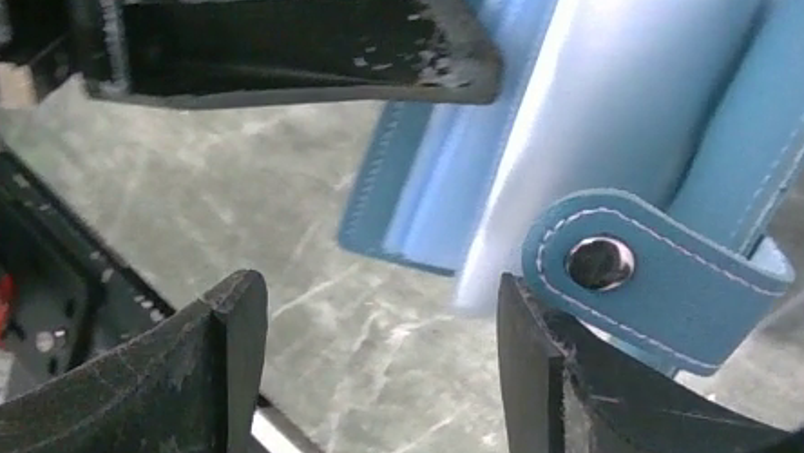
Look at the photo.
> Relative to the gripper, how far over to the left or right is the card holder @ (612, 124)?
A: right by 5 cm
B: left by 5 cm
A
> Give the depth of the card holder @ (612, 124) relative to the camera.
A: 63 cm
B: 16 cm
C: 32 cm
B
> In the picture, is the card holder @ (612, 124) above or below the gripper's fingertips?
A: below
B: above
B
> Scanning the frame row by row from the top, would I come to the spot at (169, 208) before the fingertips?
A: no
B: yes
B
